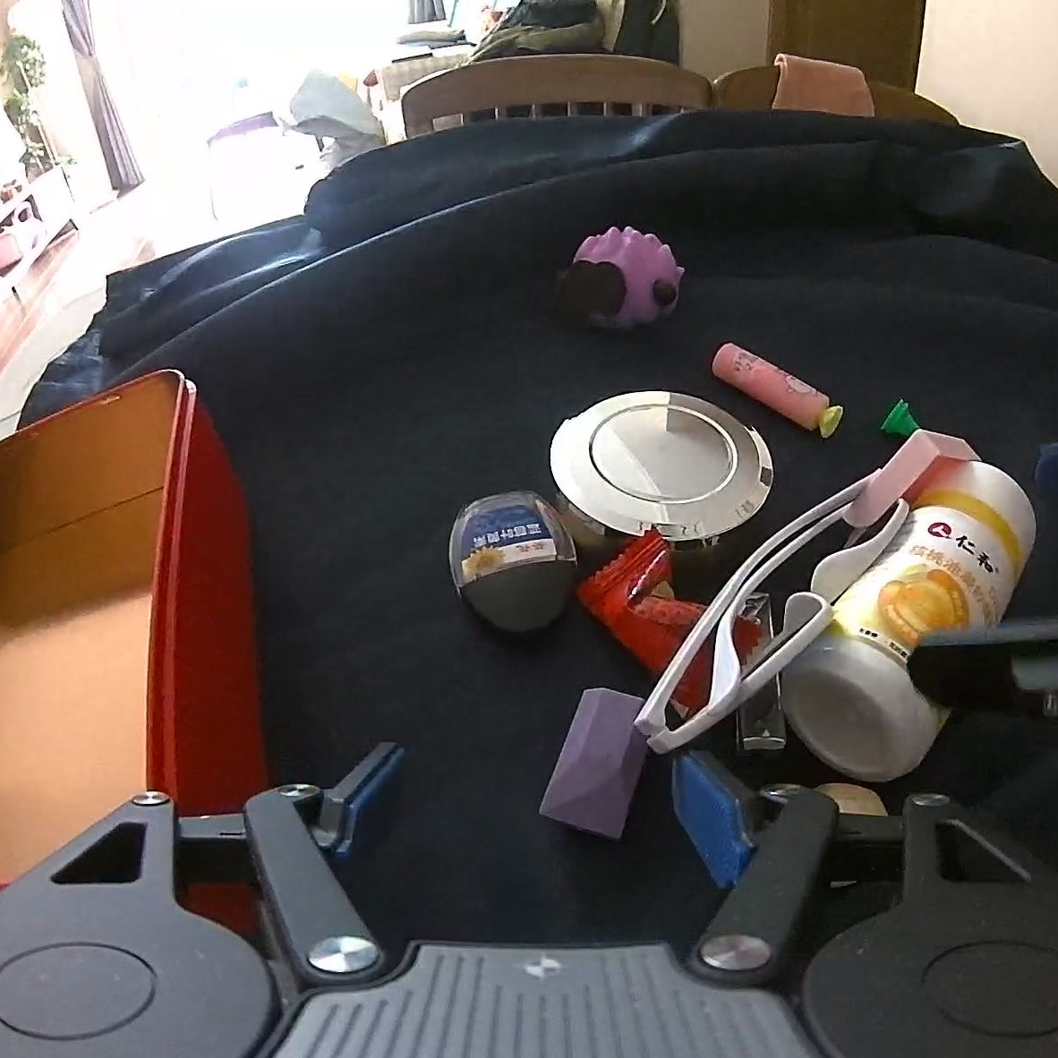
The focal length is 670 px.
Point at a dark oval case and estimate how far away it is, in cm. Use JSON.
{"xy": [514, 573], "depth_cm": 20.7}
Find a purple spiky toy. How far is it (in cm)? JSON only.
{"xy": [625, 282], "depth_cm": 27.8}
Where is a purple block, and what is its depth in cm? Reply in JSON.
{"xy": [593, 762], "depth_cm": 16.6}
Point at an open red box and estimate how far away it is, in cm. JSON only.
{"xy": [12, 610], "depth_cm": 23.0}
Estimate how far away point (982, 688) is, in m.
0.116
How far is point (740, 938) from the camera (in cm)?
6.2
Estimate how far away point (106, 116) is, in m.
2.748
